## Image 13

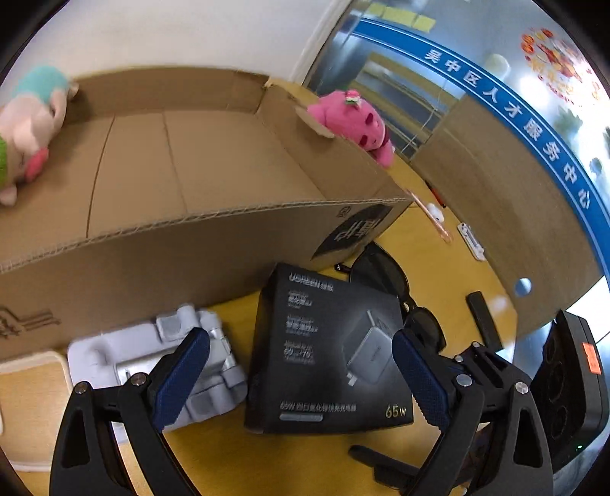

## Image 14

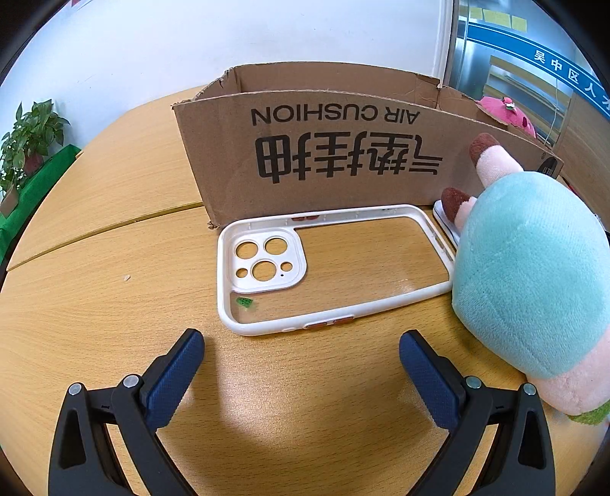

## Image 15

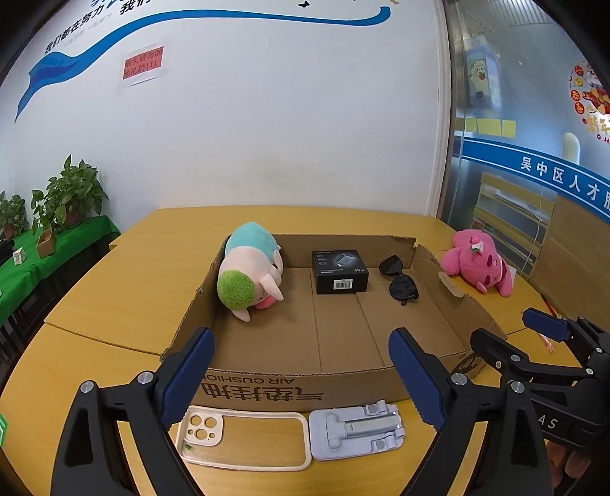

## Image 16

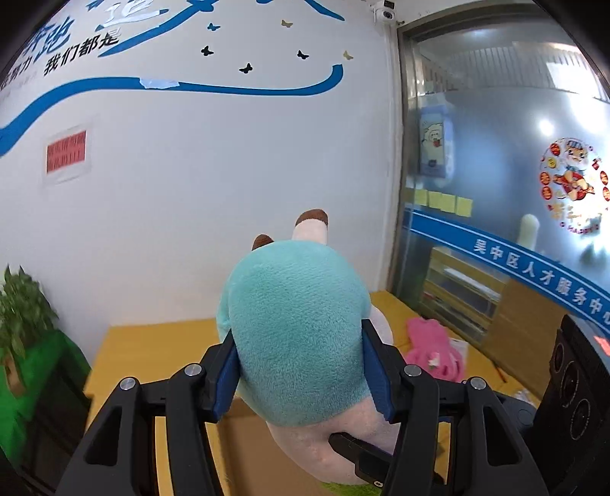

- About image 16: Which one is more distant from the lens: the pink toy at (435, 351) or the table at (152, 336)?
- the table
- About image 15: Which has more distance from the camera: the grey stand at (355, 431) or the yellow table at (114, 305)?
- the yellow table
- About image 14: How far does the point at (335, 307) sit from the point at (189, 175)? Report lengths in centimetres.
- 19.4 cm
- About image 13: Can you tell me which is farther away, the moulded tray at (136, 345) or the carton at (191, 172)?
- the carton
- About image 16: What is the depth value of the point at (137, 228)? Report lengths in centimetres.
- 67.5 cm
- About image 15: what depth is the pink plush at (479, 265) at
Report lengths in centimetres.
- 45.5 cm
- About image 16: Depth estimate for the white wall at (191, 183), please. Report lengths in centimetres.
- 70.1 cm
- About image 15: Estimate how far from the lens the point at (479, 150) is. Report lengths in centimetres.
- 72.3 cm
